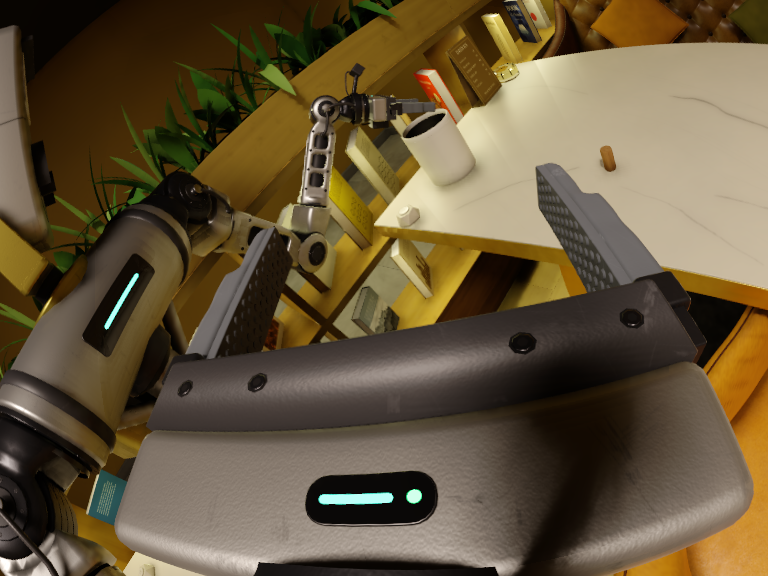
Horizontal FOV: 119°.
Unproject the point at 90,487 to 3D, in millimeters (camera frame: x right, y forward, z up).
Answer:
(-2725, 2289, -1852)

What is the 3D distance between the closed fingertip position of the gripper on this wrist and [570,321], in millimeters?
101

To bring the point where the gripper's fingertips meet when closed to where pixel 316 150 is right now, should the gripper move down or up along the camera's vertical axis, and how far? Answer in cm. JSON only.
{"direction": "up", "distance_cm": 23.7}

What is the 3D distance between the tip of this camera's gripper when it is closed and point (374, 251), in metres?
0.906

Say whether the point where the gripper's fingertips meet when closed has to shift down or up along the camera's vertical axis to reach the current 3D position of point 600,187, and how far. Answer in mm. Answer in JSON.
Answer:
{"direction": "up", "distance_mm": 145}

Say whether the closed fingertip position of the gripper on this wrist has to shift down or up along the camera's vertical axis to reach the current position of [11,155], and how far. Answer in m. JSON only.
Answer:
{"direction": "up", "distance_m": 0.093}

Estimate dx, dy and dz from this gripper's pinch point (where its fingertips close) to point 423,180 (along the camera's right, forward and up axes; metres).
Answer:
(0.093, 0.770, 0.247)

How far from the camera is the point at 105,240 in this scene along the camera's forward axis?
321 mm

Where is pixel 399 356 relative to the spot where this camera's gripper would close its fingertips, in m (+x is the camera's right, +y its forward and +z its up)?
(-0.006, -0.085, -0.043)

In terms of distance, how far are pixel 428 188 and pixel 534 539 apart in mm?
892

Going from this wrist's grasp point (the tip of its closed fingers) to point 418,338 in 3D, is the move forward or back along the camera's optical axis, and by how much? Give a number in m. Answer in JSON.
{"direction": "back", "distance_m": 0.083}

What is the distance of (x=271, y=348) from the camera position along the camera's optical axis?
3.235 ft

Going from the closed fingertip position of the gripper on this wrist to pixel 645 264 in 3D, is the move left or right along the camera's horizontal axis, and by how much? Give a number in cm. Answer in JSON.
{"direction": "right", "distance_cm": 5.7}

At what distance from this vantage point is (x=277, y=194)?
3024 mm

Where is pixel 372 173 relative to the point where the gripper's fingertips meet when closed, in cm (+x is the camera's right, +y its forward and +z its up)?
(-4.3, 91.7, 31.2)

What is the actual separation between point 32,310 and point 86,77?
1.818 metres

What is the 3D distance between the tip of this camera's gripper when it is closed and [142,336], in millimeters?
312

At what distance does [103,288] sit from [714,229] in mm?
745

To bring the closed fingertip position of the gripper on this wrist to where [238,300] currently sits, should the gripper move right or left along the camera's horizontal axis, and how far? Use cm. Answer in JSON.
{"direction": "left", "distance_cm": 5.8}

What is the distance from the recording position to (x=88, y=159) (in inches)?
78.76
